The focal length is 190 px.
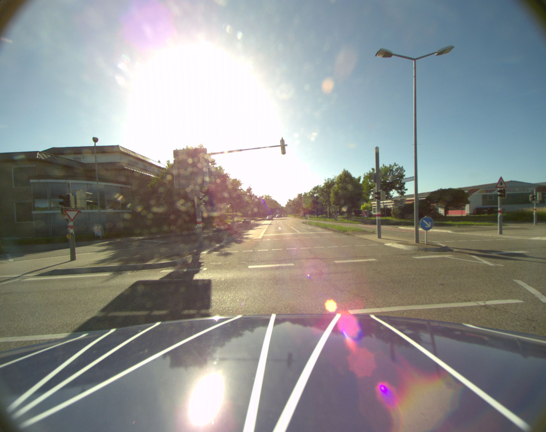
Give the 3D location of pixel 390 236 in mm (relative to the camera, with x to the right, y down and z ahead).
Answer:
(8340, 1294, 13759)

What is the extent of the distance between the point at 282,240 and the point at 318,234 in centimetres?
454

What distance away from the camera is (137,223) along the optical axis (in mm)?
27451

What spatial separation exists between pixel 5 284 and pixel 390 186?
41.8 metres

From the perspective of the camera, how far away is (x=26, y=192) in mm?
20556

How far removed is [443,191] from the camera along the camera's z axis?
93.4 ft

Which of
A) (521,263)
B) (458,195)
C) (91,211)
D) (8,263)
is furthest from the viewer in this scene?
(458,195)

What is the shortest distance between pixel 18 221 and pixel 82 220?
6.43 meters

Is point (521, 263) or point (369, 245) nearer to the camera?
point (521, 263)

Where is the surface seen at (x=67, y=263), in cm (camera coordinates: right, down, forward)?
(-902, 198, 838)

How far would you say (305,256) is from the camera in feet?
27.0

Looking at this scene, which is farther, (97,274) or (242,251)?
(242,251)

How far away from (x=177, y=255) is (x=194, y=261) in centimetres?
200

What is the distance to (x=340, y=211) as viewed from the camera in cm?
6303

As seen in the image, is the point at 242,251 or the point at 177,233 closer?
the point at 242,251

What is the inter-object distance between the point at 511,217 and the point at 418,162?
1014 inches

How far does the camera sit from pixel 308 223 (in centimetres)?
3111

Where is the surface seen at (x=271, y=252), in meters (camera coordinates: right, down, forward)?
(-0.14, 1.65, 9.13)

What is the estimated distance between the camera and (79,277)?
615cm

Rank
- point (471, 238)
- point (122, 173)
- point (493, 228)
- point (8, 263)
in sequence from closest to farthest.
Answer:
1. point (8, 263)
2. point (471, 238)
3. point (493, 228)
4. point (122, 173)

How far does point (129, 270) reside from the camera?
6.41m

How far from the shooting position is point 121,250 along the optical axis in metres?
11.7

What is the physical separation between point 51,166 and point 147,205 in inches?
416
